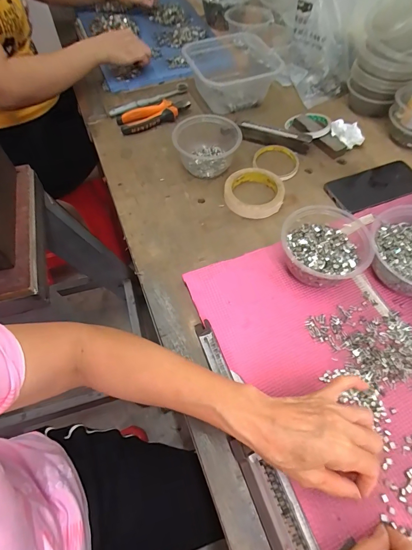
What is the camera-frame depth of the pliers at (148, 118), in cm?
65.5
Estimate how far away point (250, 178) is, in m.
0.539
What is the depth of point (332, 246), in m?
0.419
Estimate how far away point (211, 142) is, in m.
0.548
